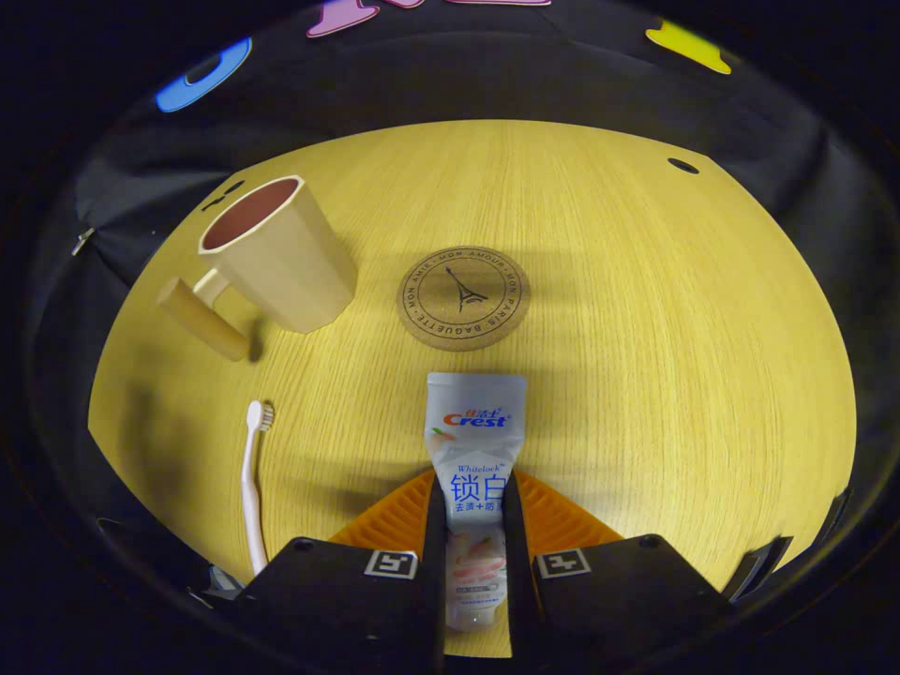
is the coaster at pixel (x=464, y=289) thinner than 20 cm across Yes.
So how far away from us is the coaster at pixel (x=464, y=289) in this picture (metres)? About 0.205 m.
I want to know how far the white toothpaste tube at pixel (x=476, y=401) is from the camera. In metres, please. About 0.137 m.
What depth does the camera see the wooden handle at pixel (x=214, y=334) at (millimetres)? About 142 mm.
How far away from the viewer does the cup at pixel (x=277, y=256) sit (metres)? About 0.128 m.
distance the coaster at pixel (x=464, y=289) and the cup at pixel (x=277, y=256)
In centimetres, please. About 12.5 cm.
